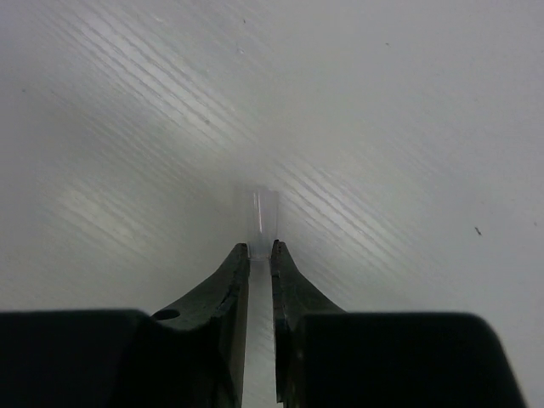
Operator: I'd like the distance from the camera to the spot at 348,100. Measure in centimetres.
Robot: 15.1 centimetres
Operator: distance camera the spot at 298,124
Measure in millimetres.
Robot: 150 millimetres
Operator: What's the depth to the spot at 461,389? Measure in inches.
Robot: 1.2 inches
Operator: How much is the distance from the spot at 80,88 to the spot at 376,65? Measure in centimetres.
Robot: 12.7 centimetres
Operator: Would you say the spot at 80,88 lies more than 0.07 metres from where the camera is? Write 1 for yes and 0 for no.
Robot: 1
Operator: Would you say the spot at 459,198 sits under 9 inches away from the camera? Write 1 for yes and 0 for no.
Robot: 1
